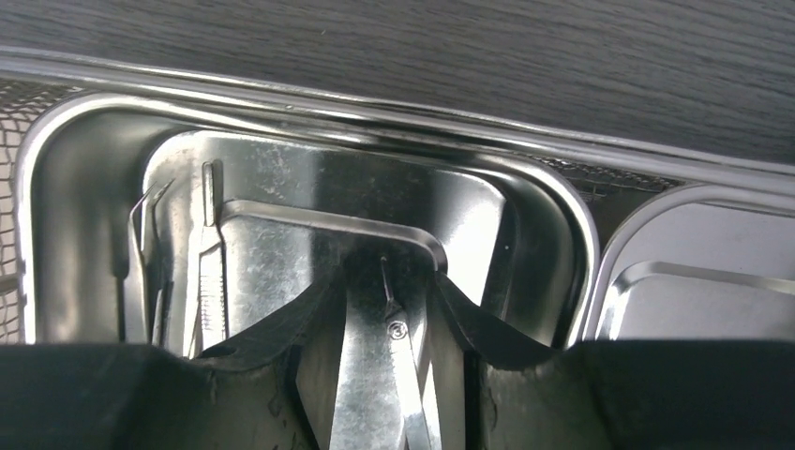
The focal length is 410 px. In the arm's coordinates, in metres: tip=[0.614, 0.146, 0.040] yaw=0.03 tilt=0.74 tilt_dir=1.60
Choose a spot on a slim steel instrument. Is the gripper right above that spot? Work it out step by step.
Slim steel instrument: at (398, 331)
Spot straight below the gripper: (384, 273)
Gap right in the image ~ 0.005 m
Gap up in the image ~ -0.024 m
Image right, in the arm's axes = (cos(yaw), sin(yaw)) = (cos(0.03), sin(0.03)) = (1.000, 0.030)
Image up, in the arm's axes = (-sin(yaw), cos(yaw)) = (-0.030, 1.000)
Move = gap right * image right + gap up * image up = 0.005 * (1.000, 0.030) + (-0.024) * (-0.030, 1.000) = (0.006, -0.024) m
Target = tip + move = (0.614, 0.146) + (0.006, -0.024) = (0.620, 0.122) m
Length of the move = sqrt(0.006**2 + (-0.024)**2) = 0.025 m
Lined up (within 0.02 m)? 0.025 >= 0.02, so no
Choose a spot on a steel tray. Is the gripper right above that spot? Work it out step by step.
Steel tray: at (562, 202)
Spot straight below the gripper: (384, 273)
Gap right in the image ~ 0.050 m
Gap up in the image ~ 0.031 m
Image right, in the arm's axes = (cos(yaw), sin(yaw)) = (cos(0.03), sin(0.03)) = (1.000, 0.030)
Image up, in the arm's axes = (-sin(yaw), cos(yaw)) = (-0.030, 1.000)
Move = gap right * image right + gap up * image up = 0.050 * (1.000, 0.030) + 0.031 * (-0.030, 1.000) = (0.049, 0.033) m
Target = tip + move = (0.614, 0.146) + (0.049, 0.033) = (0.663, 0.179) m
Length of the move = sqrt(0.049**2 + 0.033**2) = 0.059 m
Lined up (within 0.02 m)? 0.059 >= 0.02, so no
